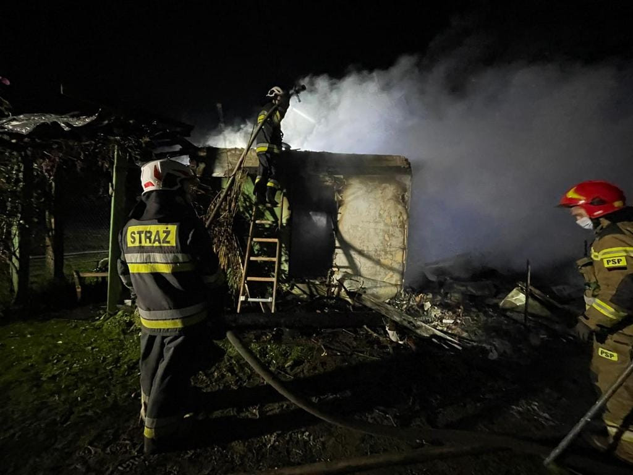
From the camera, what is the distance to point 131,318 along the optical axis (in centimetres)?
490

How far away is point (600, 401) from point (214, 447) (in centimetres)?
314

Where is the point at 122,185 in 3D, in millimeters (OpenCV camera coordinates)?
(-3368, -894, 5086)

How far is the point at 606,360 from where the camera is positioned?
8.44 ft

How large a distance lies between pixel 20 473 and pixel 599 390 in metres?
4.83

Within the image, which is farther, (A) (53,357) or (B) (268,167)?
(B) (268,167)

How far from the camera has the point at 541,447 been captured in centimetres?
260

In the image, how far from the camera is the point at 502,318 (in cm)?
546

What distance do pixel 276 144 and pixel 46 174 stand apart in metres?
4.36

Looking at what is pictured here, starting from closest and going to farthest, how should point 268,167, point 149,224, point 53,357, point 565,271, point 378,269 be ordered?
point 149,224, point 53,357, point 268,167, point 378,269, point 565,271

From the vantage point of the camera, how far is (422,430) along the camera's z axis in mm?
2750

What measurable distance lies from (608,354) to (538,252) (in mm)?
8630

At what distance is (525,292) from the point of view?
5.74 m

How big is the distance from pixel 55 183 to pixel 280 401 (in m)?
5.97

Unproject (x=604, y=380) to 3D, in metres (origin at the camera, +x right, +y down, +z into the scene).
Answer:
(2.54, 1.25, 2.58)

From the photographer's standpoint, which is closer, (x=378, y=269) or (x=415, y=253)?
(x=378, y=269)

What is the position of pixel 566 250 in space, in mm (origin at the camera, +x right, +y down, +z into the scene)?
(8159, 434, 9578)

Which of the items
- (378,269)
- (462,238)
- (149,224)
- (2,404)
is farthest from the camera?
(462,238)

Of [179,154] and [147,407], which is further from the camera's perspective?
[179,154]

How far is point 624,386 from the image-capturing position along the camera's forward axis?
2.48 metres

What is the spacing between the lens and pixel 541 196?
36.6 feet

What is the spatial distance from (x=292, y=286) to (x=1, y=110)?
21.8 feet

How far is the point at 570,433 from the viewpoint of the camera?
2.35 m
